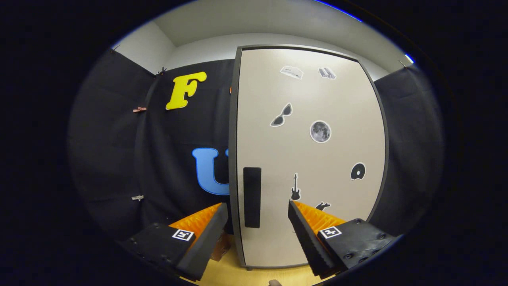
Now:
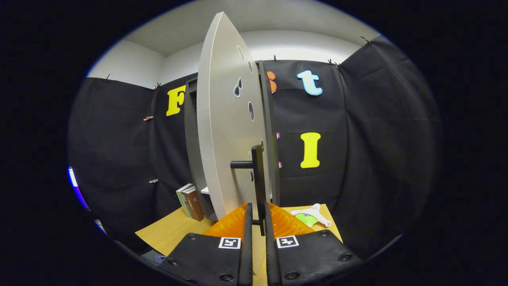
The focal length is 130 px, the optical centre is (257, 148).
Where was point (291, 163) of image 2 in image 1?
hidden
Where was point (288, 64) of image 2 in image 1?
hidden
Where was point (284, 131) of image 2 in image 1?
hidden
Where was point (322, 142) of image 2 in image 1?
hidden
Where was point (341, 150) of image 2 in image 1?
hidden
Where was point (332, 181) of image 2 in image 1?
hidden
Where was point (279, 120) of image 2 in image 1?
hidden
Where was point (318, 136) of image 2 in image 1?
hidden
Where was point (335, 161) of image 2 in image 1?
hidden
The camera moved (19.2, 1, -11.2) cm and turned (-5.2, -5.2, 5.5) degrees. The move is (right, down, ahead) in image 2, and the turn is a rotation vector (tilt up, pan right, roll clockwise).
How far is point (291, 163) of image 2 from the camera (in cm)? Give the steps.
Same point in image 1: hidden, so can't triangulate
Depth ≈ 66.8 cm
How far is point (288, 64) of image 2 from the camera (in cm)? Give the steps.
Same point in image 1: hidden, so can't triangulate
Depth ≈ 59.9 cm
